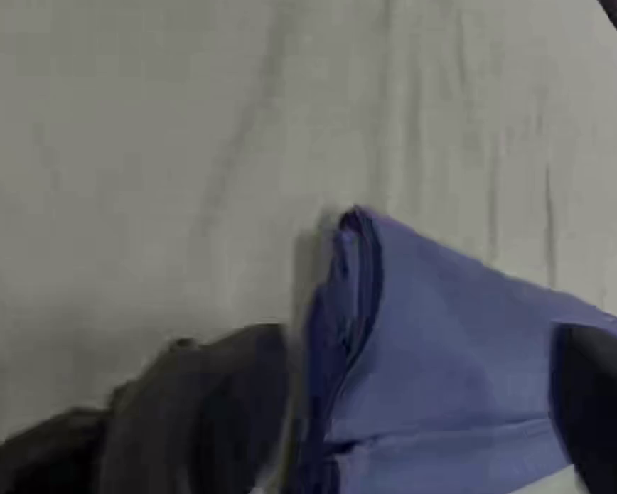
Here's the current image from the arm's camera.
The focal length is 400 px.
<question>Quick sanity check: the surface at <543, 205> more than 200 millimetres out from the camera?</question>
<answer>yep</answer>
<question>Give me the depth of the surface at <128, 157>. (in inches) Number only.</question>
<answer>5.1</answer>
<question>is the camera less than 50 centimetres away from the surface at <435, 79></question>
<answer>yep</answer>
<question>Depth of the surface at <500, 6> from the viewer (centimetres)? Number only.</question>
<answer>33.4</answer>
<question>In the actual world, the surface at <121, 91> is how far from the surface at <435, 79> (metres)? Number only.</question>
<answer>0.195</answer>
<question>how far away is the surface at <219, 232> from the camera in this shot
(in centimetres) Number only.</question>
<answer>14.7</answer>
